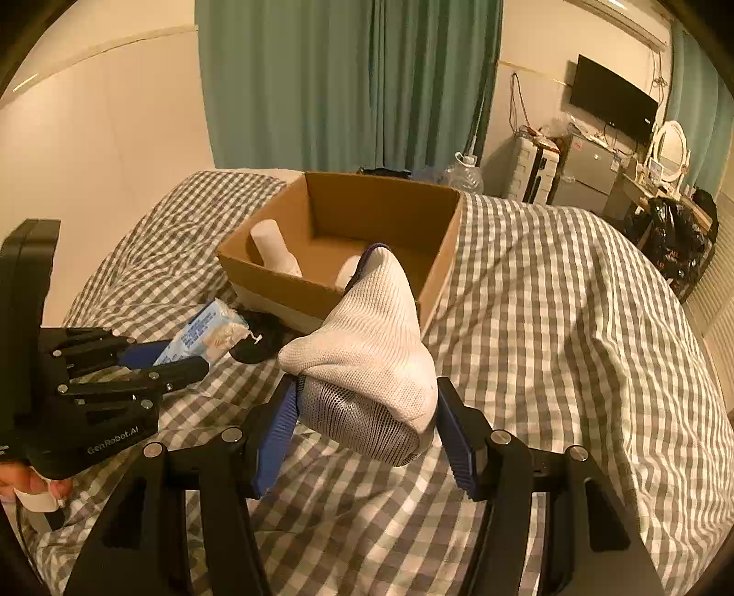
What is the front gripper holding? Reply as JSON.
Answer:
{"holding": "white knitted fabric item"}
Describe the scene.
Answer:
A bedroom with a checked cover spread over the bed and an open cardboard box on top. Two black grippers are at work, one holding a white knitted item and the other a small blue and white packet. Green curtains, a wall-mounted screen and a round mirror are in the background.
Do you think the spot at pixel (552, 342) or the spot at pixel (307, 398) is closer to the camera?
Answer:
the spot at pixel (307, 398)
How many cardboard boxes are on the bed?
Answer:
One
Farther one, the white knit glove @ (371, 348) or the open cardboard box @ (275, 274)?
Answer:
the open cardboard box
Which has the lower depth value, the point @ (275, 247) or the spot at pixel (380, 82)?
Answer:
the point @ (275, 247)
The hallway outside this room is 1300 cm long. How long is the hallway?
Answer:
1300 cm
